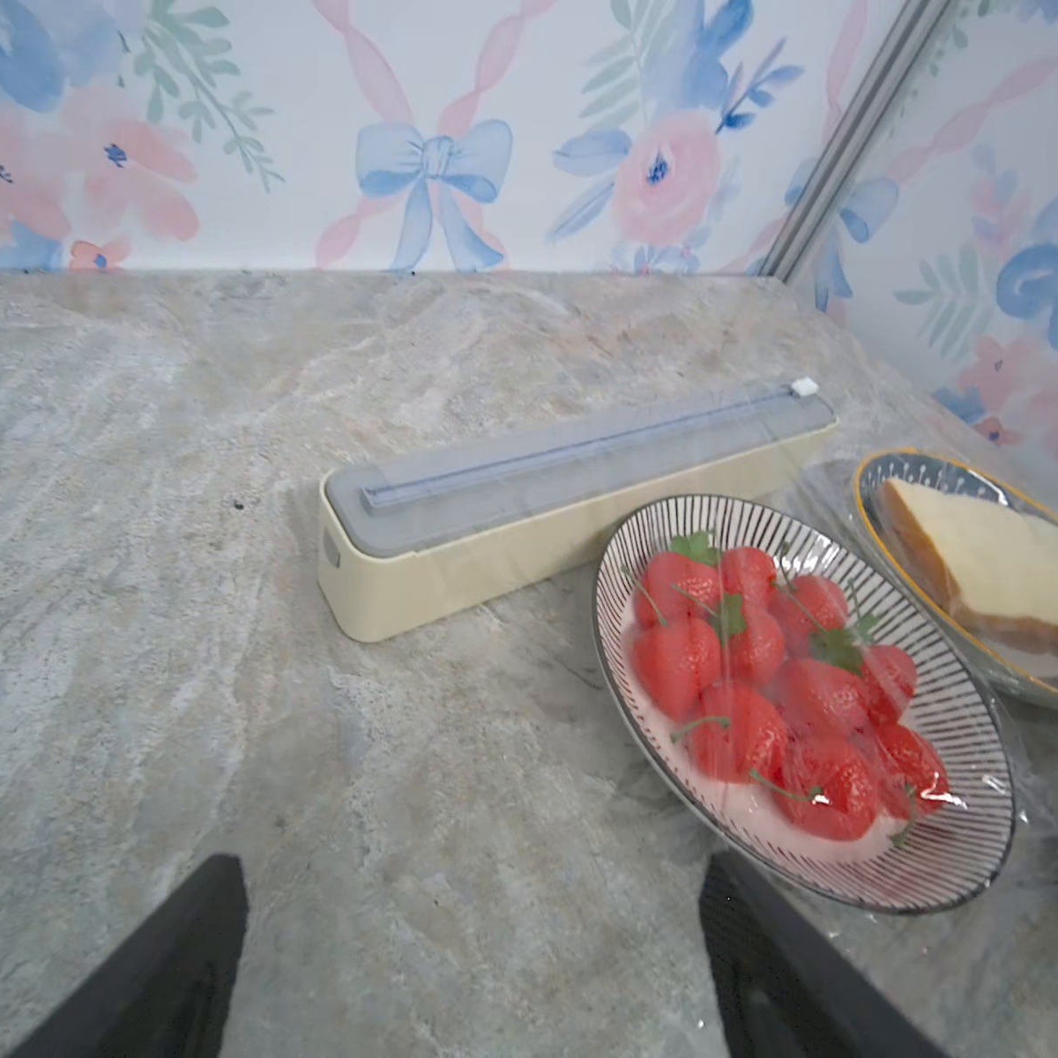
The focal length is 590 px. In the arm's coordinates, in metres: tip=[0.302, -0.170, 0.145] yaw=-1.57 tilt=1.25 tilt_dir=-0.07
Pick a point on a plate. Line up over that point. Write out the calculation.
Plate: at (927, 872)
Going straight down, the gripper lands at: (385, 1015)
Gap right in the image ≈ 0.206 m
Gap up in the image ≈ 0.045 m
Image right, in the arm's axes = (cos(yaw), sin(yaw)) = (cos(-1.57), sin(-1.57)) = (0.001, -1.000)
Image up, in the arm's axes = (-sin(yaw), cos(yaw)) = (1.000, 0.001)
Move = gap right * image right + gap up * image up = 0.206 * (0.001, -1.000) + 0.045 * (1.000, 0.001) = (0.045, -0.206) m
New position = tip + move = (0.302, -0.170) + (0.045, -0.206) = (0.347, -0.376) m
Distance to move = sqrt(0.045^2 + (-0.206)^2) = 0.211 m
Lined up before moving (within 0.02 m)? 0.211 >= 0.02, so no
